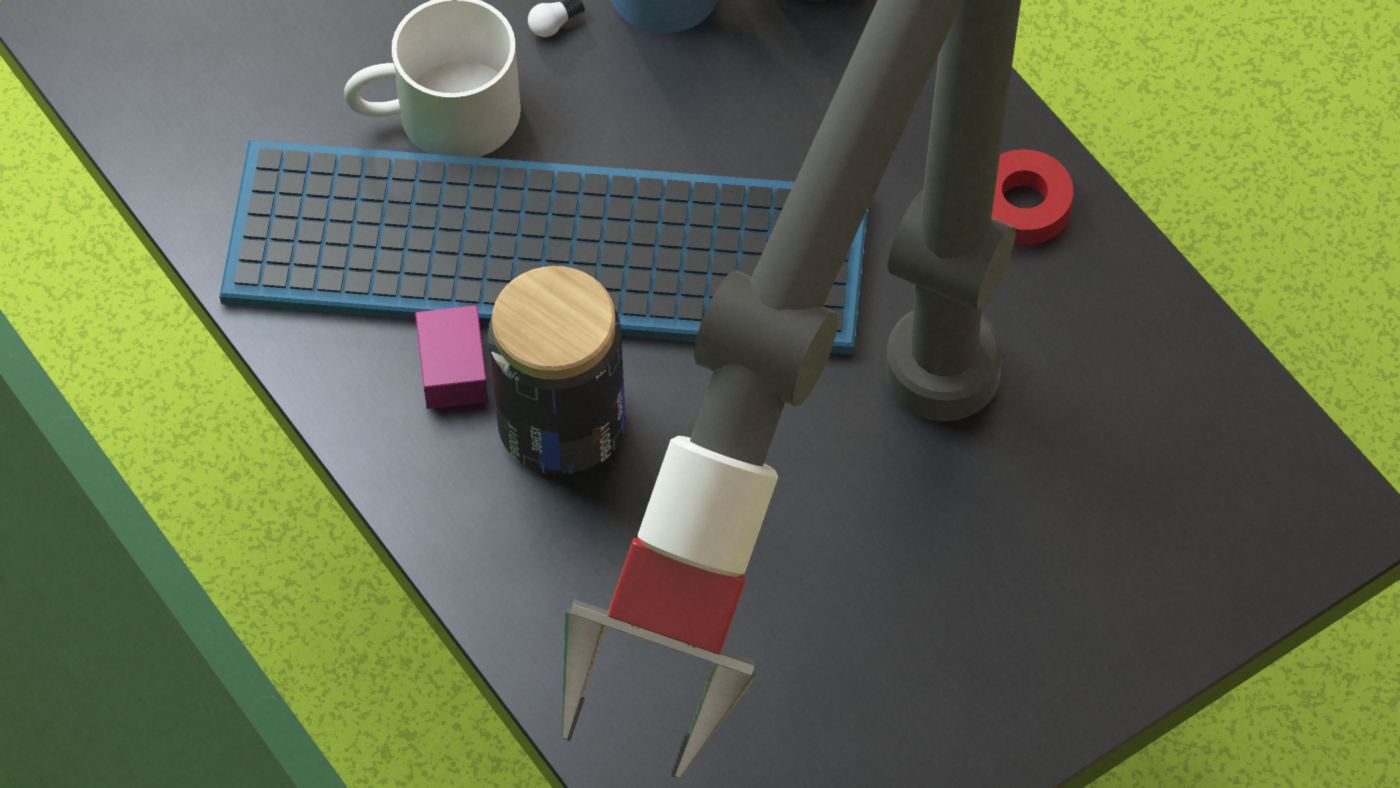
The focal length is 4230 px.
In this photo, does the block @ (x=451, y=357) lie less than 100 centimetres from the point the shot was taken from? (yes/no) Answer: no
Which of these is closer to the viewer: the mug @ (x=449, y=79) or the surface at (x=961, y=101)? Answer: the surface at (x=961, y=101)
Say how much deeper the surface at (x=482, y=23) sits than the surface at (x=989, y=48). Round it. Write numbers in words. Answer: forty-two centimetres
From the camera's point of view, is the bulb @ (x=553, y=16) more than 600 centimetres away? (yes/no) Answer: no
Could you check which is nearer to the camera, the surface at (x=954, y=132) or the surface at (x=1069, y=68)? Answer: the surface at (x=954, y=132)
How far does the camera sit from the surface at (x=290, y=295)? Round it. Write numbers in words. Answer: two hundred eighty-eight centimetres
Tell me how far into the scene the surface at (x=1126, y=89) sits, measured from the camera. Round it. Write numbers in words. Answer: three hundred seventy-three centimetres
